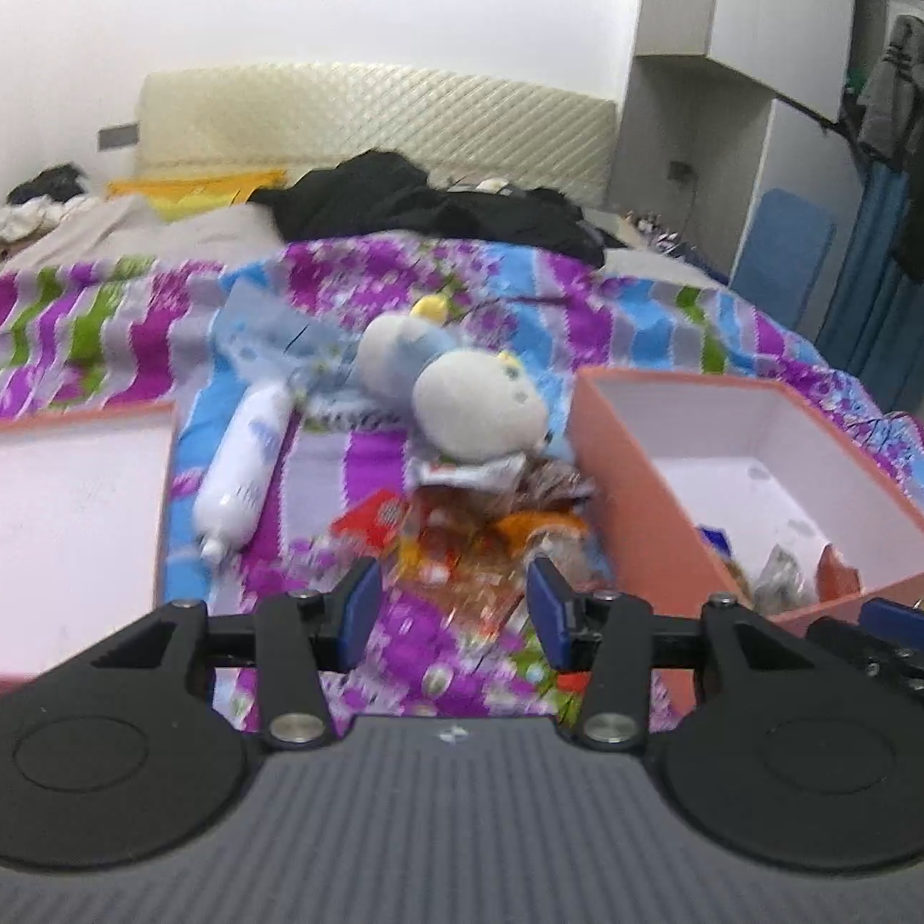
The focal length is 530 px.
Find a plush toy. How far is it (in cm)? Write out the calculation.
Location: (474, 402)
Edges: (420, 429), (484, 350)
Span in pixels = sqrt((484 - 420)**2 + (429 - 350)**2) = 102 px
Real span ~ 9.9 cm
Distance from the camera = focal length * real span / span in pixels = 530 * 9.9 / 102 = 51.4 cm
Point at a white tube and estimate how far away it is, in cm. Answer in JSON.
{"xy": [233, 492], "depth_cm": 41.0}
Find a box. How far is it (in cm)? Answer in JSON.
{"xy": [679, 453], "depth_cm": 61.8}
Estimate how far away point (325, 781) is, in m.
0.049
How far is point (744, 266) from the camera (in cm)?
174.2
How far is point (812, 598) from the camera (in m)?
0.431
